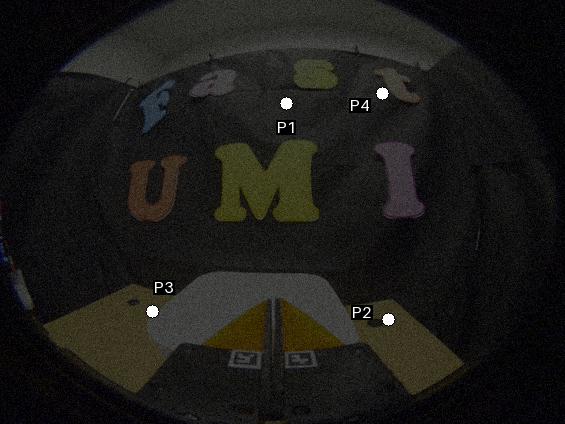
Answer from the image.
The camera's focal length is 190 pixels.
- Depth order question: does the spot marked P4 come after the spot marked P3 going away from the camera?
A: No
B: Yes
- B
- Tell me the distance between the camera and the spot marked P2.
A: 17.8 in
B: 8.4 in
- A
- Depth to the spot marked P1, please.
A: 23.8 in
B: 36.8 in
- A
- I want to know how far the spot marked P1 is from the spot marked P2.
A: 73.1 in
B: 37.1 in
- B
